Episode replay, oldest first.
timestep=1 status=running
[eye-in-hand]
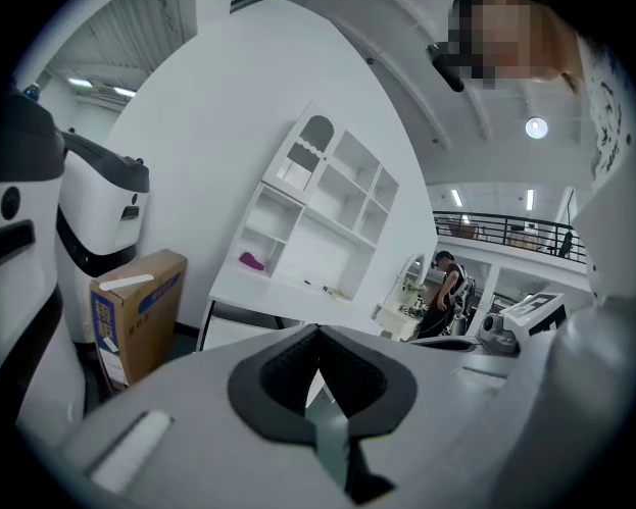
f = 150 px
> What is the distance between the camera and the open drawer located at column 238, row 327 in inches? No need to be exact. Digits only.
22
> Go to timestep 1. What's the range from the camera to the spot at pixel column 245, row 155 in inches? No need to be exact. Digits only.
34
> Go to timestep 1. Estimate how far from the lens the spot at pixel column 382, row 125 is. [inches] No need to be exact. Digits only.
51
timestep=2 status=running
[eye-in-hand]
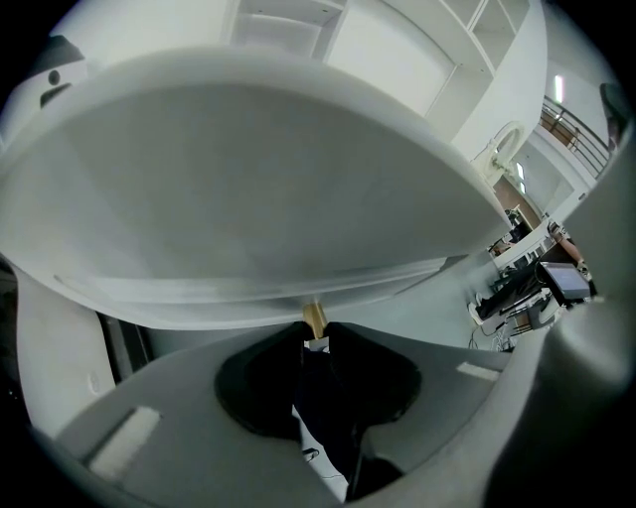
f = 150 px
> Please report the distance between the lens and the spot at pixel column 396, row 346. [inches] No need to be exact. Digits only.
2
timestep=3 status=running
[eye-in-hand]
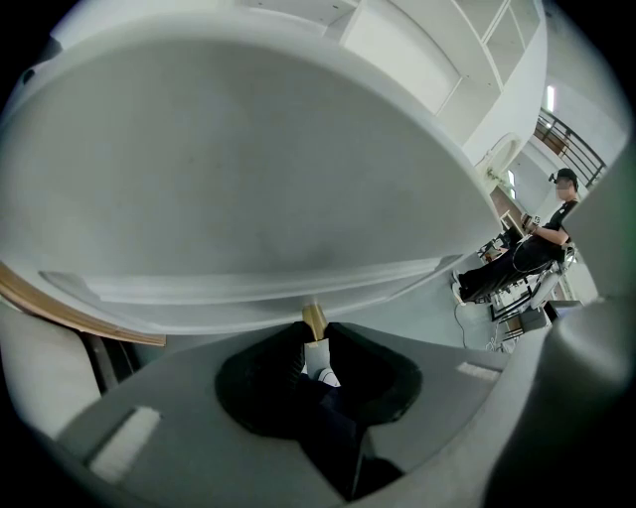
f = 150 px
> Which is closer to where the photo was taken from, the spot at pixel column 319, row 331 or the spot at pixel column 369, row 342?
spot at pixel column 369, row 342
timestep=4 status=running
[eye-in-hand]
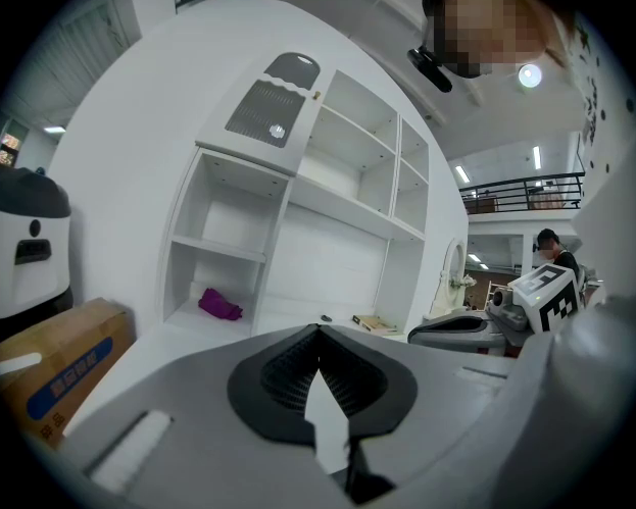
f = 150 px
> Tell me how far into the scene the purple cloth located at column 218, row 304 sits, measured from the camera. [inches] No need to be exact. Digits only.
18
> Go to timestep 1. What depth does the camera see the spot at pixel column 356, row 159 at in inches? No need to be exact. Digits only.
45
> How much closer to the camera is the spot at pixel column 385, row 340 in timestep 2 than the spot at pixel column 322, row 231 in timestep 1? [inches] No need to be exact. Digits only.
47
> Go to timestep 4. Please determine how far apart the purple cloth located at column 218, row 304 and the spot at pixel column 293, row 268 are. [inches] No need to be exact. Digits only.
13
